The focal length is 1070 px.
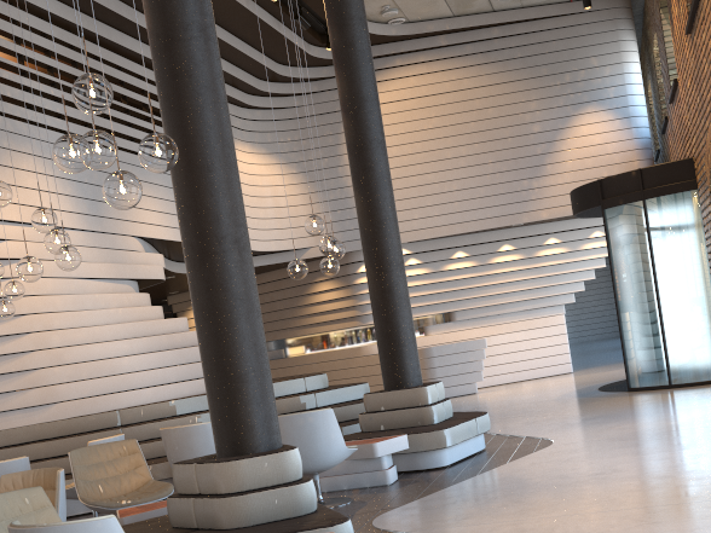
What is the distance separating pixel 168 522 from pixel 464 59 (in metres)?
13.4

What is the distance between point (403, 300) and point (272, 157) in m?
8.40

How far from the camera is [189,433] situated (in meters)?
8.61

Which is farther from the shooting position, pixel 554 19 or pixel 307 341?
pixel 307 341

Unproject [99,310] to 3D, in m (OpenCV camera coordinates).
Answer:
(-2.72, 0.46, 11.28)

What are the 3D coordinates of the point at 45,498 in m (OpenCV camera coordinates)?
(-1.57, 1.17, 5.24)

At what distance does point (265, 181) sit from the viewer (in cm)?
1784

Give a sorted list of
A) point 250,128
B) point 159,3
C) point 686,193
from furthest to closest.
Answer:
point 250,128 > point 686,193 > point 159,3

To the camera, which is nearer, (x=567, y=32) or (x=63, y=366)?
(x=63, y=366)

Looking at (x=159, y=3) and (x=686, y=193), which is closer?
(x=159, y=3)

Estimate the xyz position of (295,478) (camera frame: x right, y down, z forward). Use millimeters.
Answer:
(-321, 1133, 5632)

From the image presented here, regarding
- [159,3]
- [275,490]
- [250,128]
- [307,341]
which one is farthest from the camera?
[307,341]

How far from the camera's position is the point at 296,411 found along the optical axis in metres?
11.5

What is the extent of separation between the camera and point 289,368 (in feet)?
65.8

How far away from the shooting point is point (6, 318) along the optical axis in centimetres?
875

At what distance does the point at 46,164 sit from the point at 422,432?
4938 millimetres

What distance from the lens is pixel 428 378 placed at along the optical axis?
1797 centimetres

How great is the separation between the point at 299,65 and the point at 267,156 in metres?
1.53

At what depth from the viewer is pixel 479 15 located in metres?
18.0

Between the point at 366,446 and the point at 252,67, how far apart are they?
931 cm

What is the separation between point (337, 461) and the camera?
8.08m

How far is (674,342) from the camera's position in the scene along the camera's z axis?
13.4 m

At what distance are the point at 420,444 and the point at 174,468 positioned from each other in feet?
12.2
